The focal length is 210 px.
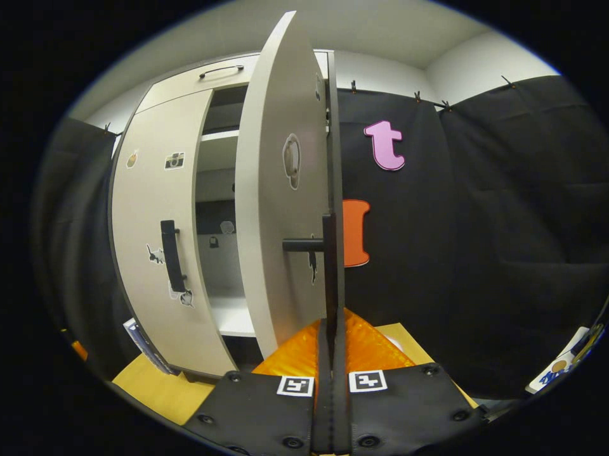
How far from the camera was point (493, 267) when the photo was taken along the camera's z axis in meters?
0.269

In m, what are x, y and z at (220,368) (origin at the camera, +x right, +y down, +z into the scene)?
(-0.102, 0.176, 0.162)

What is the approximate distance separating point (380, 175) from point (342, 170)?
0.077m

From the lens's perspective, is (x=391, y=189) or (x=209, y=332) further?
(x=391, y=189)

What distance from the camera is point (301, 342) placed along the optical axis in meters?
0.099

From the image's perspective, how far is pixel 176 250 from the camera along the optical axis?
13.6cm

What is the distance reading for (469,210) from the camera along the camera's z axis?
330 millimetres

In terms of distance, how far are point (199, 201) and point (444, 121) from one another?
58.0 centimetres

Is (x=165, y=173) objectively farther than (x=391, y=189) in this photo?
No

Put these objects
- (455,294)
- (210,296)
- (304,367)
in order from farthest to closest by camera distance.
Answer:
(455,294), (210,296), (304,367)

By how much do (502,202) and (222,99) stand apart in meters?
0.493

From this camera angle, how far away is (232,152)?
0.193 metres

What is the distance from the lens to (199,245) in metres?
0.273

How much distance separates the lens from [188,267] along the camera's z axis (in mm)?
149

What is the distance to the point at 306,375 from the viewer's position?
0.215 ft

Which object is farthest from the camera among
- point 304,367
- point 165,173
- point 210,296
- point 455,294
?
point 455,294

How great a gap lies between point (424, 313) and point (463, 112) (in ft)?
1.855

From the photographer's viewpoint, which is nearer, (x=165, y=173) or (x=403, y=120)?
(x=165, y=173)

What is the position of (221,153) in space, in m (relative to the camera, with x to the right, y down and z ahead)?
(-0.090, -0.089, 0.191)

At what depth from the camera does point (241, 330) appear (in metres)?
0.164

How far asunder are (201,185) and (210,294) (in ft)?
0.572

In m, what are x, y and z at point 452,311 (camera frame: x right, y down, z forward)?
(0.346, 0.227, 0.350)

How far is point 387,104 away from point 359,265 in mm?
414
